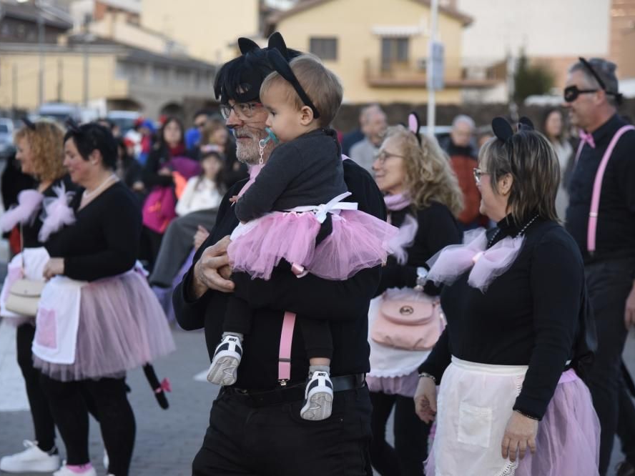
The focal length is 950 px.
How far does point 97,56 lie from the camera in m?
68.5

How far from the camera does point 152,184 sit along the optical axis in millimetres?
11177

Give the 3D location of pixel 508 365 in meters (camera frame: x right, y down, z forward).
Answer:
(0.67, 0.45, 3.37)

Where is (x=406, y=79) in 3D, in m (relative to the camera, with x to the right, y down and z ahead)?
(5.11, -9.10, 54.81)

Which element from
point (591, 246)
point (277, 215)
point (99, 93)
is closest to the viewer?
point (277, 215)

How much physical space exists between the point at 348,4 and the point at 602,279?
5144 cm

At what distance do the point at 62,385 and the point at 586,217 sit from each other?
9.64 ft

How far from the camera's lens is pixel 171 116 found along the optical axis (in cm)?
1208

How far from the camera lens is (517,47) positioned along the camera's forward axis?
67.6m

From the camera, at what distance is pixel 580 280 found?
335cm

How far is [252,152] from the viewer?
3.06 metres

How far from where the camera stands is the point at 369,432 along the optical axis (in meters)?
3.01

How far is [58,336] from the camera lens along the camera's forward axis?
16.6ft

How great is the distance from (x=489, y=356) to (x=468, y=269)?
13.8 inches

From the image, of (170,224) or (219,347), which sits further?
(170,224)

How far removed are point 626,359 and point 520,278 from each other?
5881 millimetres

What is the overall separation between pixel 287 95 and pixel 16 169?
8283mm

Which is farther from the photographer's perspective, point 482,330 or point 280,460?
point 482,330

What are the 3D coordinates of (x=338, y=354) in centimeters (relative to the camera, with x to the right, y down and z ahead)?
(7, 36, 295)

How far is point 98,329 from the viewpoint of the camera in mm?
5142

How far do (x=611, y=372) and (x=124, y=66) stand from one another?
68.0 m

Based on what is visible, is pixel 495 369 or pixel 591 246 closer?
pixel 495 369

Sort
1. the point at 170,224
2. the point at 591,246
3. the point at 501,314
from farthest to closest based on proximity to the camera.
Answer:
1. the point at 170,224
2. the point at 591,246
3. the point at 501,314
